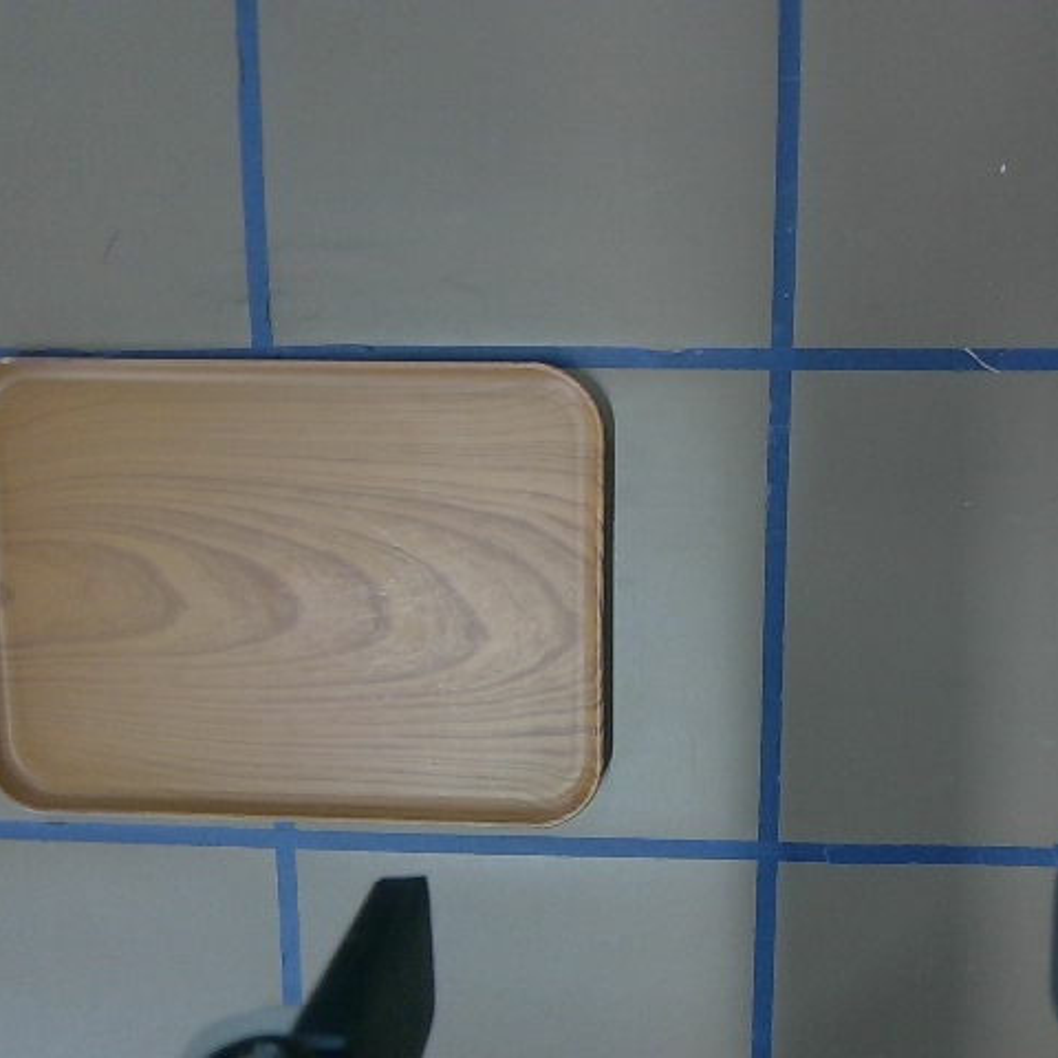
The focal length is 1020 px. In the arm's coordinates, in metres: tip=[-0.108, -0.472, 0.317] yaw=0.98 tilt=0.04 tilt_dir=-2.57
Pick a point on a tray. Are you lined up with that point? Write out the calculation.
Tray: pixel (276, 589)
Going straight down, the gripper lands at: (712, 586)
Gap right in the picture ≈ -0.210 m
Gap up in the picture ≈ 0.002 m
Picture right, in the arm's axes = (cos(yaw), sin(yaw)) = (cos(0.98), sin(0.98)) = (0.557, 0.830)
Picture up, in the arm's axes = (-sin(yaw), cos(yaw)) = (-0.830, 0.557)
Move = gap right · picture right + gap up · picture up = -0.210 · (0.557, 0.830) + 0.002 · (-0.830, 0.557) = (-0.119, -0.173) m
Goal = tip + move = (-0.108, -0.472) + (-0.119, -0.173) = (-0.227, -0.645) m
Length of the move = √((-0.119)² + (-0.173)²) = 0.210 m
Lined up (within 0.02 m)? 0.210 ≥ 0.02, so no
